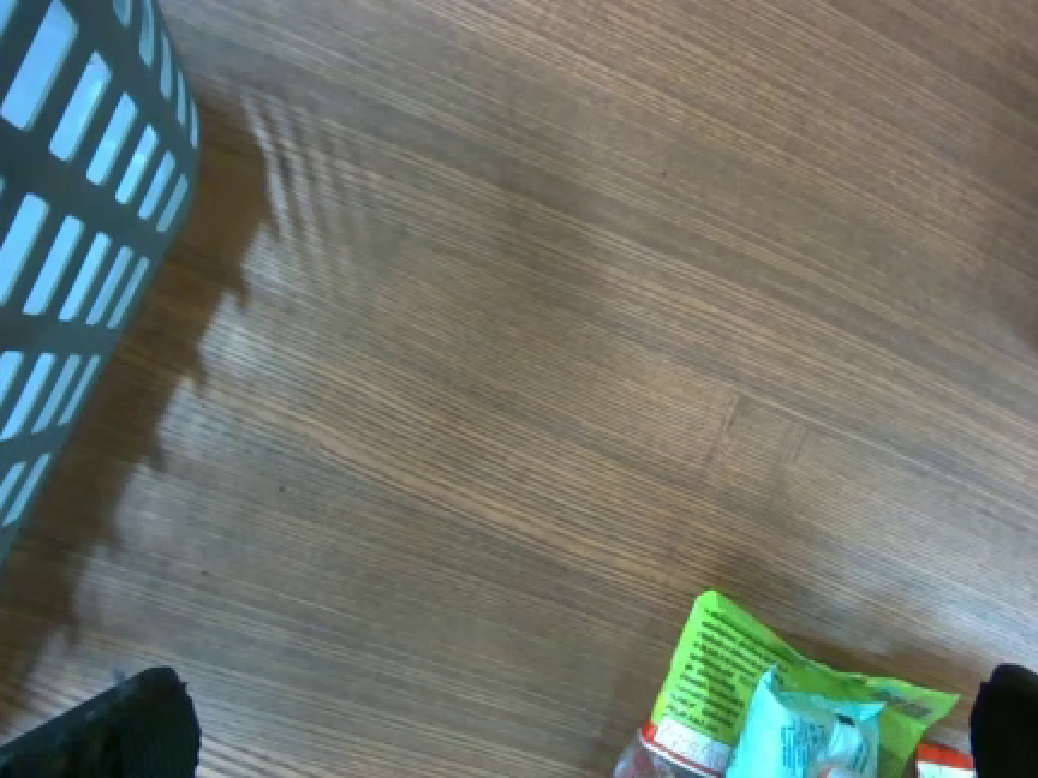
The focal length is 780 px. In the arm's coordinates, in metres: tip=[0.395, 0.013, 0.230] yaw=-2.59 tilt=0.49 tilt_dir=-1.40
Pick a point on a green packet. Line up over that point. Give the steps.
Green packet: pixel (726, 651)
Where the gripper would land: (474, 508)
Offset right in the picture ≈ 0.107 m
Offset up in the picture ≈ -0.061 m
Picture right, in the arm's axes = (cos(yaw), sin(yaw)) = (cos(-2.59), sin(-2.59)) = (-0.852, -0.524)
Picture up, in the arm's axes = (-sin(yaw), cos(yaw)) = (0.524, -0.852)
Move = offset right × picture right + offset up × picture up = 0.107 × (-0.852, -0.524) + (-0.061) × (0.524, -0.852) = (-0.123, -0.004) m
New position = tip + move = (0.395, 0.013) + (-0.123, -0.004) = (0.272, 0.009) m
Distance to move = √((-0.123)² + (-0.004)²) = 0.123 m
Lined up before moving (within 0.02 m)? 0.123 ≥ 0.02, so no
